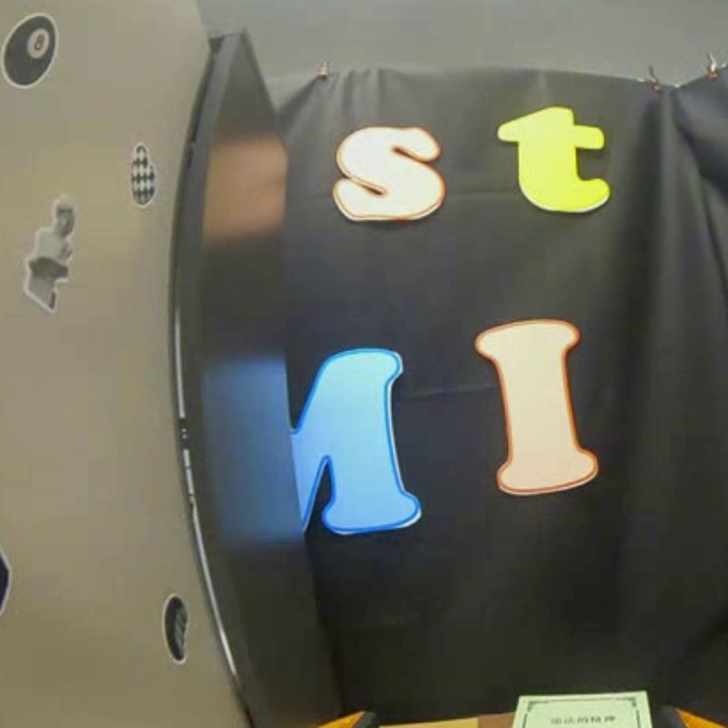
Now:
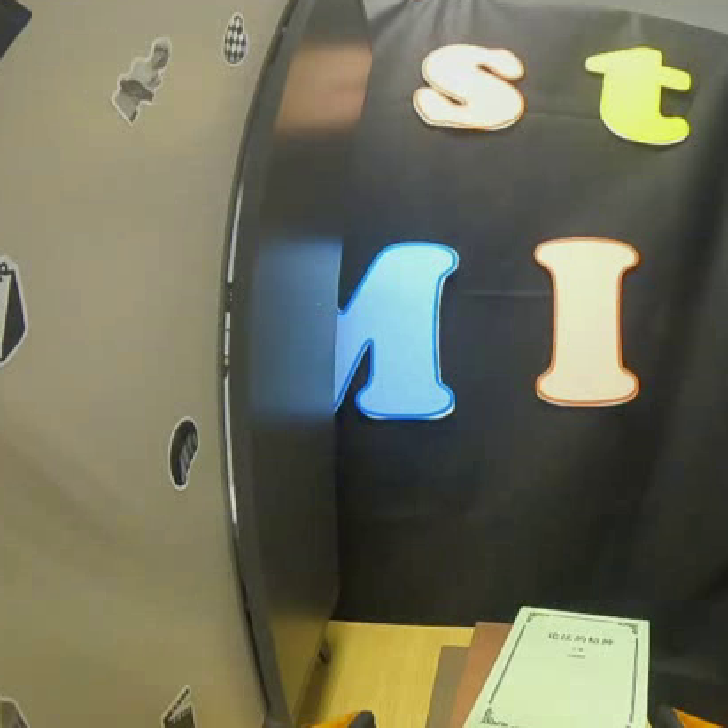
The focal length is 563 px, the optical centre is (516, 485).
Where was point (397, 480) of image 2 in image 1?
[377, 589]
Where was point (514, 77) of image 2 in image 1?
[429, 157]
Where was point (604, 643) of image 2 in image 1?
[607, 720]
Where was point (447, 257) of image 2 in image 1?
[390, 361]
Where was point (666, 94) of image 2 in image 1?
[582, 155]
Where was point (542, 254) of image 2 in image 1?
[483, 344]
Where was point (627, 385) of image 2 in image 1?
[586, 465]
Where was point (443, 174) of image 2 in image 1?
[374, 272]
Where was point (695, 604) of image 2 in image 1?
[687, 661]
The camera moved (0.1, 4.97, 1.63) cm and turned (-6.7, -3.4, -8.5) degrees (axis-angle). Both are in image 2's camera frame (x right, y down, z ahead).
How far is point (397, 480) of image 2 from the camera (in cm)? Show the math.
Same point in image 1: (377, 589)
Lens distortion: too large to triangulate
Depth by eye ~ 81.7 cm
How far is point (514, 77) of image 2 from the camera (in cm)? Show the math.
Same point in image 1: (429, 157)
Lens distortion: too large to triangulate
Depth by eye ~ 69.7 cm
